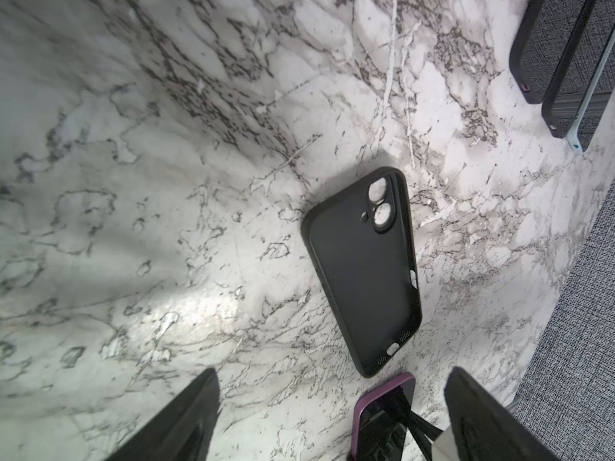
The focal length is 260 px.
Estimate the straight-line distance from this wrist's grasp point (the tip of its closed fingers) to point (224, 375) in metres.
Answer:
0.079

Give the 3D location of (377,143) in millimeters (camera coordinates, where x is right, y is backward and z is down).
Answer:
(44, -156, -50)

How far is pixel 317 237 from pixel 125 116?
3.86 inches

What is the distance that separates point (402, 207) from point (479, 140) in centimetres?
10.4

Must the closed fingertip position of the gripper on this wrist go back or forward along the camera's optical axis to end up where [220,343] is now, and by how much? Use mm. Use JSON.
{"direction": "forward", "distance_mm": 47}

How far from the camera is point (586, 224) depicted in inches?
19.21

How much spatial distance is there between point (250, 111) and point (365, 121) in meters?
0.067

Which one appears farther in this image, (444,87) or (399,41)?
(444,87)

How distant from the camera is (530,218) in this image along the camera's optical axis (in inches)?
12.51

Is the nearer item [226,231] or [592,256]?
[226,231]

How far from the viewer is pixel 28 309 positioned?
9.9cm

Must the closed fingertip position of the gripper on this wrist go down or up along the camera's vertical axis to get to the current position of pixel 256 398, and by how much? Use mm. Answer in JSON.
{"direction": "down", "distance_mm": 45}

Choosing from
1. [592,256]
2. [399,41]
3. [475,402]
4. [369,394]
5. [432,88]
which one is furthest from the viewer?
[592,256]

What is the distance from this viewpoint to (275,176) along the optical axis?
0.130 m

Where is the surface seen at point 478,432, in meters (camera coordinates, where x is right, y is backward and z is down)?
(0.043, -0.060, 0.048)

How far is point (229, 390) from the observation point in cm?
15.0

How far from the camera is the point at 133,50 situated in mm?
93

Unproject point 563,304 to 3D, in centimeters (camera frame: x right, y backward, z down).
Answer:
(63.8, -58.2, 17.2)

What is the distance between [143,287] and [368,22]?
158 millimetres

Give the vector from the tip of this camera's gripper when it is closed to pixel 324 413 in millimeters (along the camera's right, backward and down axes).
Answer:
(6, -109, 83)

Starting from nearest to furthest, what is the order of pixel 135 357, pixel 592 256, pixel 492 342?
pixel 135 357 < pixel 492 342 < pixel 592 256

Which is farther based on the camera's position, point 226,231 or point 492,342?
point 492,342

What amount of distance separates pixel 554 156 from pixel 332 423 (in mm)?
392

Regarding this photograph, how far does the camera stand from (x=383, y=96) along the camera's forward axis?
0.488ft

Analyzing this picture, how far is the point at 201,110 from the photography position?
0.107m

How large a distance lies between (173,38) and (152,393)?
0.142 meters

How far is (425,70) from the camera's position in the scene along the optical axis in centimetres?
15.9
